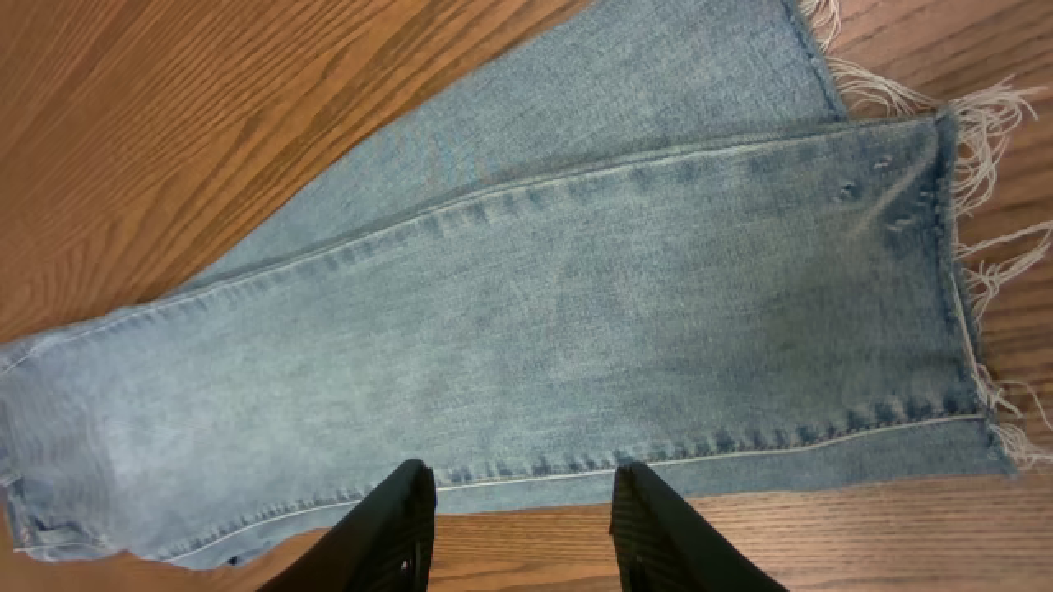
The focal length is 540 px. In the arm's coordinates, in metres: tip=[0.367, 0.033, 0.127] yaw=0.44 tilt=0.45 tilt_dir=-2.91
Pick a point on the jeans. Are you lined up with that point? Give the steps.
Jeans: at (612, 270)
Where the gripper would land: (671, 277)
Offset right in the picture ≈ -0.024 m
Offset up in the picture ≈ -0.001 m
Picture right, in the arm's axes = (cos(yaw), sin(yaw)) = (cos(0.44), sin(0.44)) = (0.905, 0.426)
Picture up, in the arm's axes = (-sin(yaw), cos(yaw)) = (-0.426, 0.905)
Move = offset right × picture right + offset up × picture up = -0.024 × (0.905, 0.426) + (-0.001) × (-0.426, 0.905) = (-0.021, -0.011) m
Target = tip + move = (0.367, 0.033) + (-0.021, -0.011) = (0.346, 0.022) m
Distance to move = √((-0.021)² + (-0.011)²) = 0.024 m
Lined up (within 0.02 m)? 0.024 ≥ 0.02, so no
